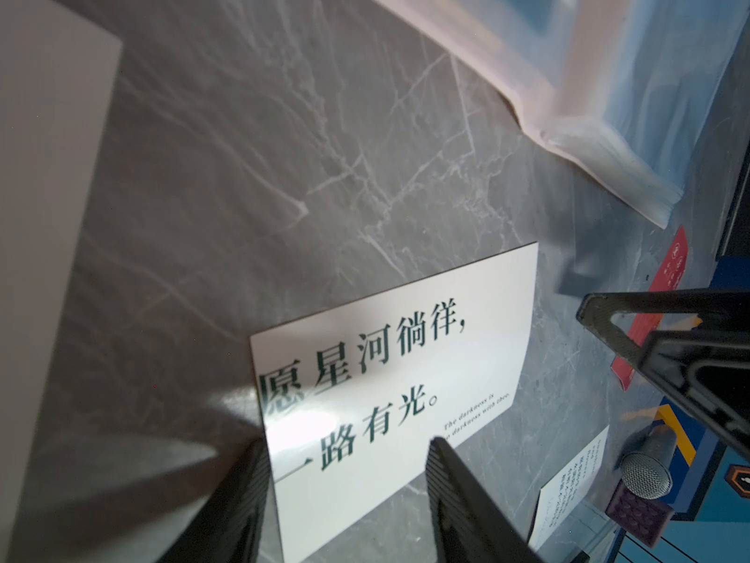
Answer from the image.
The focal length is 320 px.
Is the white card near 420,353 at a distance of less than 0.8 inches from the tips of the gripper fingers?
No.
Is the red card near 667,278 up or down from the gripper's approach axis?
Down.
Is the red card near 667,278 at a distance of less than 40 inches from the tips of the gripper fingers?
Yes.
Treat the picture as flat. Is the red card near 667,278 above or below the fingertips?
Above.
